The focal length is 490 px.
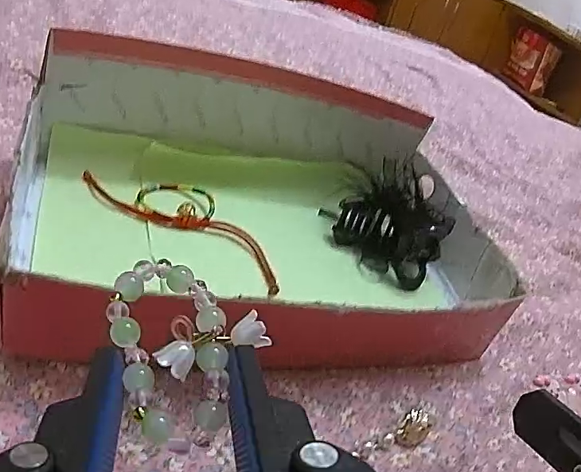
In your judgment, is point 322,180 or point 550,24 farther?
point 550,24

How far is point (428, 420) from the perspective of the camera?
23.0 cm

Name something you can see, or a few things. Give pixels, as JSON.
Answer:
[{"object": "red braided cord bracelet", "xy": [180, 214]}]

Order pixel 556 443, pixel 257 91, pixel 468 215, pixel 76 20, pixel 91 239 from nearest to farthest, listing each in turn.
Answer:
pixel 556 443 → pixel 91 239 → pixel 257 91 → pixel 468 215 → pixel 76 20

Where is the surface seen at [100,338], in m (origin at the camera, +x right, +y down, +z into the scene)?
(-0.070, 0.039, 0.170)

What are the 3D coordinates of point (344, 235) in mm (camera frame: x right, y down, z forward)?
(35, -1, 313)

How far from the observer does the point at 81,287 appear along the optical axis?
0.496ft

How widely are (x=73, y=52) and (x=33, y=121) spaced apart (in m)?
0.047

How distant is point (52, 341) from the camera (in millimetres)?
165

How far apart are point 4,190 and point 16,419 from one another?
0.135m

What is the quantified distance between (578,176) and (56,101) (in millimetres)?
632

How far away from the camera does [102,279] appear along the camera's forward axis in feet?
0.716

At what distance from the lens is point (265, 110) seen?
30.9 cm

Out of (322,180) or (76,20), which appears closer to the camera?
(322,180)

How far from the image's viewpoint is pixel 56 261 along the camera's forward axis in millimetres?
215

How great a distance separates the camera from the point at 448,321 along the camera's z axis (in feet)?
0.762

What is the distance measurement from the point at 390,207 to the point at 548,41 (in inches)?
85.68

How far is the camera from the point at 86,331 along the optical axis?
16.6 centimetres
